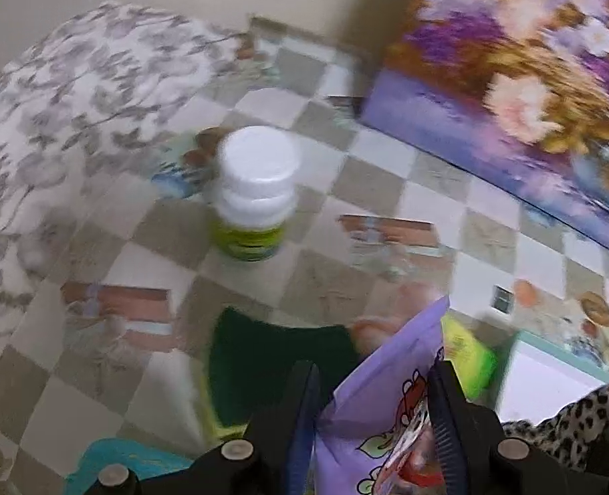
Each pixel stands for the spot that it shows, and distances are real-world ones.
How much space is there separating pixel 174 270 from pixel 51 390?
13.7 centimetres

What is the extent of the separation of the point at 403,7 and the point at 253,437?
1.662 feet

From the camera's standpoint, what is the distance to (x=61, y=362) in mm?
258

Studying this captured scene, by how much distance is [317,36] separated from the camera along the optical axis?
440 mm

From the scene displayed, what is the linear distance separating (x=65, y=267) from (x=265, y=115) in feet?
0.83

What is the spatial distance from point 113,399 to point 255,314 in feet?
0.41

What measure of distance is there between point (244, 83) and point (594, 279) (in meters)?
0.47

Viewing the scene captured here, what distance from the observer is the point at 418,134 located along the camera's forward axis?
427 mm

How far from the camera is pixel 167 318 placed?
29.2 centimetres

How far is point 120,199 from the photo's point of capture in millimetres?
339

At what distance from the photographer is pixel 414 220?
382mm

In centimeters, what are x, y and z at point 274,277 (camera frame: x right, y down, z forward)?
(-2.4, 2.3, 32.6)

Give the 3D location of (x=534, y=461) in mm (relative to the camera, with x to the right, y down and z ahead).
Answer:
(43, 41, 61)

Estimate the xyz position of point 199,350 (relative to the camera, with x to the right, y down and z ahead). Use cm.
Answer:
(-7.7, 7.3, 28.4)

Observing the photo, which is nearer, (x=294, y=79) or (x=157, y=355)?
(x=157, y=355)

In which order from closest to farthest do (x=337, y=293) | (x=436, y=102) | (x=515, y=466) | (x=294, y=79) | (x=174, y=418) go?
(x=515, y=466) < (x=174, y=418) < (x=337, y=293) < (x=436, y=102) < (x=294, y=79)

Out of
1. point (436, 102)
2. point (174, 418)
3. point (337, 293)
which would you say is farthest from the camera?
point (436, 102)

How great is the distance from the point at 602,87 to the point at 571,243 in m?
0.19

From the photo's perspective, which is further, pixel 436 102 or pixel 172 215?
pixel 436 102

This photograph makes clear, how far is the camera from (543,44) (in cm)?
32.3

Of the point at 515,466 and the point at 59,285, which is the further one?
the point at 59,285

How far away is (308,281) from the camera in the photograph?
329 millimetres

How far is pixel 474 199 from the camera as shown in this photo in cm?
41.4
